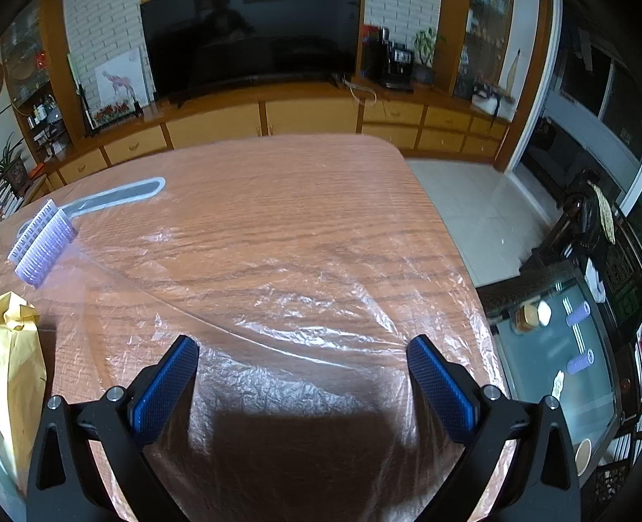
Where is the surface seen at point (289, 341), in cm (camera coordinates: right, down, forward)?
(-1.4, 3.5, 10.8)

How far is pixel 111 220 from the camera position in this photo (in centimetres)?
15.1

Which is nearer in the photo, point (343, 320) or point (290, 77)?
point (343, 320)

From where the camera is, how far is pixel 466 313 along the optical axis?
0.120m

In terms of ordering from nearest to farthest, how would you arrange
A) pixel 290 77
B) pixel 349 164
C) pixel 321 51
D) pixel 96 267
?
pixel 96 267, pixel 349 164, pixel 321 51, pixel 290 77

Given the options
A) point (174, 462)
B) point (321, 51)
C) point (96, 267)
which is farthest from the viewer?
point (321, 51)

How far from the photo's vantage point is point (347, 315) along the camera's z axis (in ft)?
0.384

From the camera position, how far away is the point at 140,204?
0.160 meters

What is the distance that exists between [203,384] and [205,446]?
1.10 inches

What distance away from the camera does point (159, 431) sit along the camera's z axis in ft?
0.193

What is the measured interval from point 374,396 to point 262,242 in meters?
0.099

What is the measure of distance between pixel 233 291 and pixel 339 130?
1517mm

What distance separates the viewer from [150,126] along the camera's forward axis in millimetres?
1043

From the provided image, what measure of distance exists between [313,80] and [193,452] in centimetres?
172.4

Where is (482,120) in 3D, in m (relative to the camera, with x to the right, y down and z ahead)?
(1.239, -1.069, 1.431)

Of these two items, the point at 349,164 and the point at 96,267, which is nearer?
the point at 96,267

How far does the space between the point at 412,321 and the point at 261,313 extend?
72mm

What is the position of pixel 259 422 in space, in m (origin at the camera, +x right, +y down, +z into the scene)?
(-0.024, 0.065, 0.086)

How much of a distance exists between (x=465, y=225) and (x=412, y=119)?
751mm

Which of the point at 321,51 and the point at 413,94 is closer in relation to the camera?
the point at 321,51

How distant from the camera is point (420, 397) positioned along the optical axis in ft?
0.310

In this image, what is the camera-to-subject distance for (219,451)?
0.250ft

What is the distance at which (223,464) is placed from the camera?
73 mm
